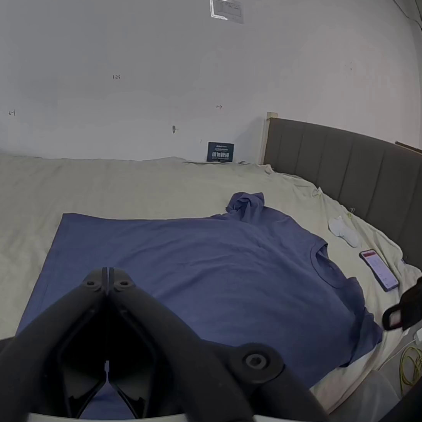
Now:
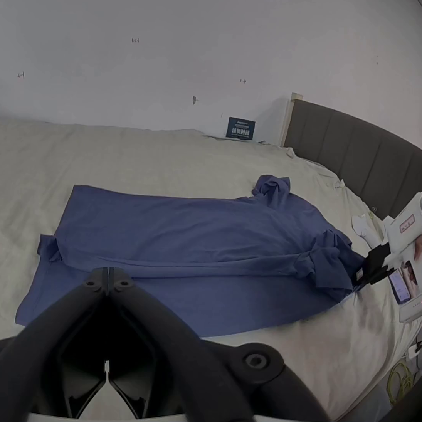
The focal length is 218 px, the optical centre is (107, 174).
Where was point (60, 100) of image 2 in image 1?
[49, 136]
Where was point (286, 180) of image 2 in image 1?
[259, 195]
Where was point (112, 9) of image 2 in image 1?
[94, 48]
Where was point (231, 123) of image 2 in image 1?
[210, 147]
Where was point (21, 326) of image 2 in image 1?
[22, 327]
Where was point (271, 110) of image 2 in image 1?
[248, 131]
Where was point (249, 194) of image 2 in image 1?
[223, 211]
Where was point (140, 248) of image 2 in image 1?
[121, 263]
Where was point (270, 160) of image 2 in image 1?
[248, 178]
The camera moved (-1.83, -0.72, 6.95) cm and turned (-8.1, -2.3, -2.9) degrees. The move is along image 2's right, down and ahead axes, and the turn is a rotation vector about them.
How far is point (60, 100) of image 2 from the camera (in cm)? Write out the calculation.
Same point in image 1: (49, 136)
Lens distortion: small
Corrected for the turn = (49, 136) rotated by (8.1, 2.3, 2.9) degrees = (59, 101)
Shift in x = 59 − 60 = -1 px, too small to triangulate
Estimated depth ≈ 115.9 cm
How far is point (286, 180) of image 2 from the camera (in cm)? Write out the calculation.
Same point in image 1: (259, 195)
Lens distortion: too large to triangulate
Estimated depth ≈ 49.9 cm
